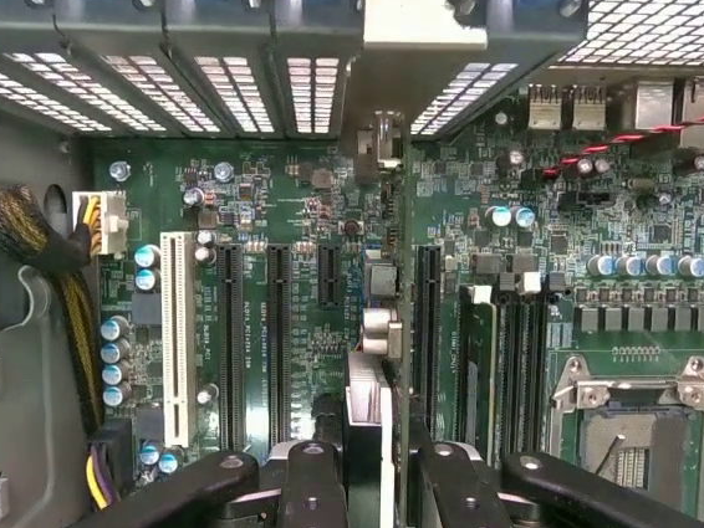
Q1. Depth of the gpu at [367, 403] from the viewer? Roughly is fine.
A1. 0.12 m

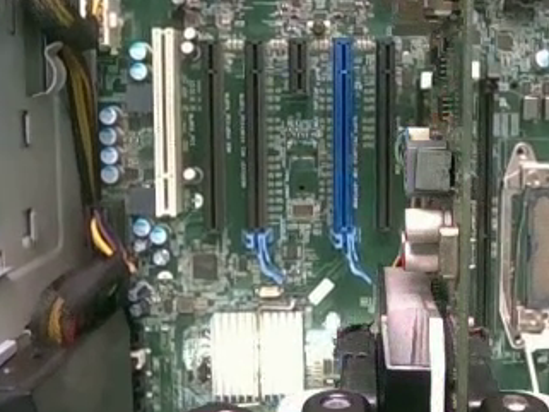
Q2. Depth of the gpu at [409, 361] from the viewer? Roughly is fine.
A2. 0.12 m

